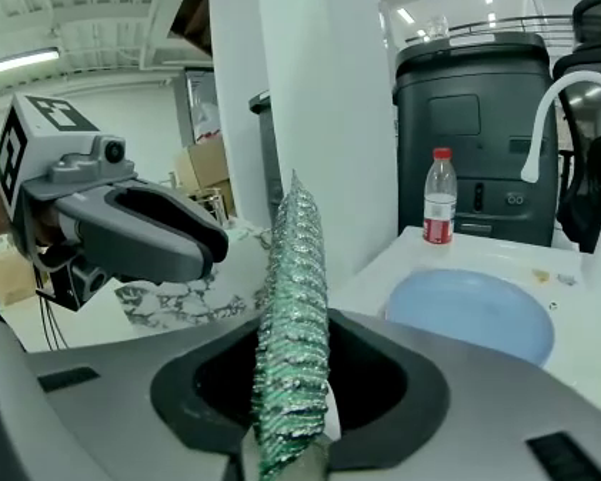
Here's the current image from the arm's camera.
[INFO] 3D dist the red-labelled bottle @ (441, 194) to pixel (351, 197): 0.18 m.
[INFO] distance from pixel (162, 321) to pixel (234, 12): 1.62 m.
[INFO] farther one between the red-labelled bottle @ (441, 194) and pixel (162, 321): Pixel (162, 321).
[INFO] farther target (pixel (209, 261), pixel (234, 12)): Pixel (234, 12).
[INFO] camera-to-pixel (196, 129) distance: 1.73 m.
